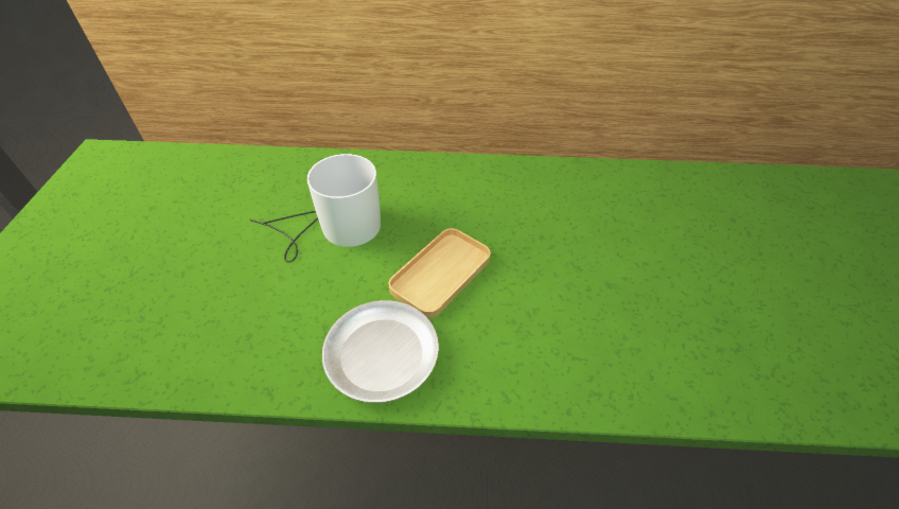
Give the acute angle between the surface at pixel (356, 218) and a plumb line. 1°
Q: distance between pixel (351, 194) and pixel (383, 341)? 31.4 cm
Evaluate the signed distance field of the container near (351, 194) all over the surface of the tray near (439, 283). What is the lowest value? 9.6 cm
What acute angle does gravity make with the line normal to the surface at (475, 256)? 0°
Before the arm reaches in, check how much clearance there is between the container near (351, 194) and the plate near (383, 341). 14.2 cm
